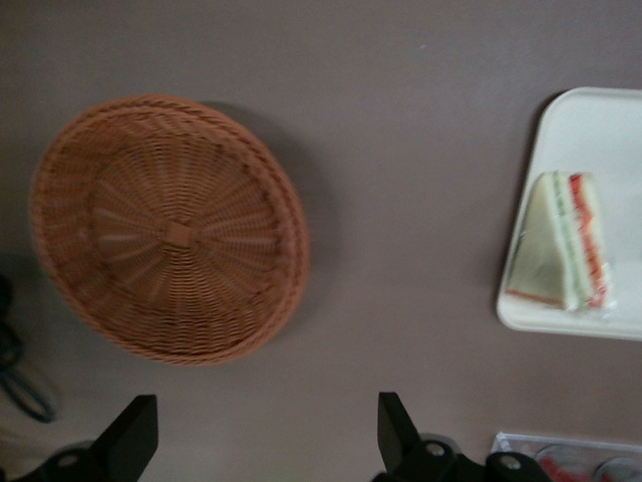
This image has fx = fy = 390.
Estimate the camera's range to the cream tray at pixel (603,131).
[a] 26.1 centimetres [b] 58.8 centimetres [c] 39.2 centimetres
[c] 39.2 centimetres
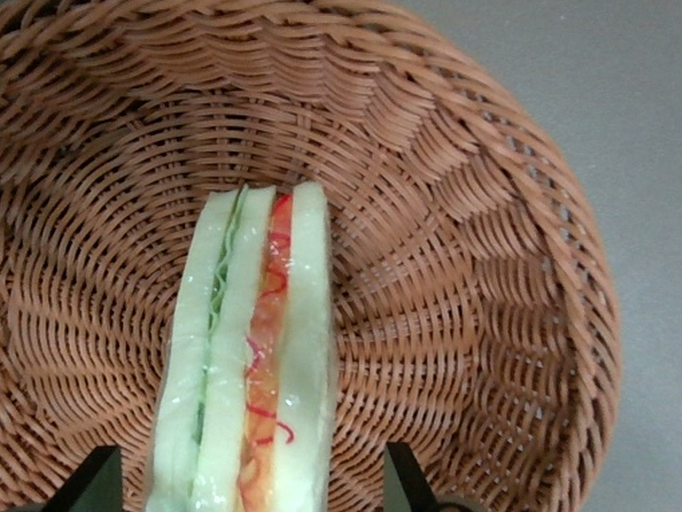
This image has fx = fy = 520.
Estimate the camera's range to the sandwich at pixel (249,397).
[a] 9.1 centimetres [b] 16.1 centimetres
[b] 16.1 centimetres
